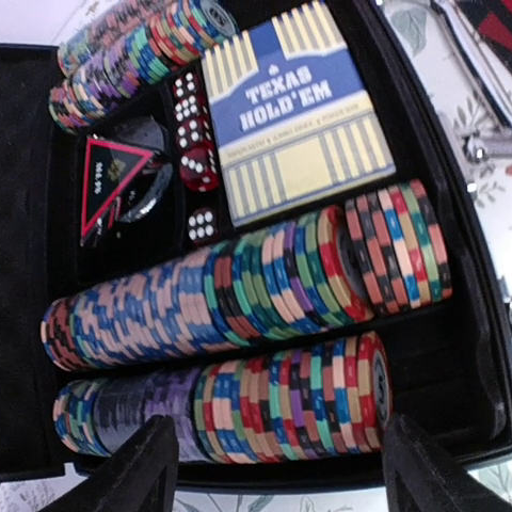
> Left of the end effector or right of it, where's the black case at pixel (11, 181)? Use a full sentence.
From the hand's current position, the black case at pixel (11, 181) is to the left.
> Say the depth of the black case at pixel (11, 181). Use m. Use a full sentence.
The black case at pixel (11, 181) lies at roughly 0.185m from the camera.
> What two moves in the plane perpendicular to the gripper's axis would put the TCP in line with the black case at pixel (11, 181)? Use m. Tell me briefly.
Move the gripper 0.171m left and 0.048m up.
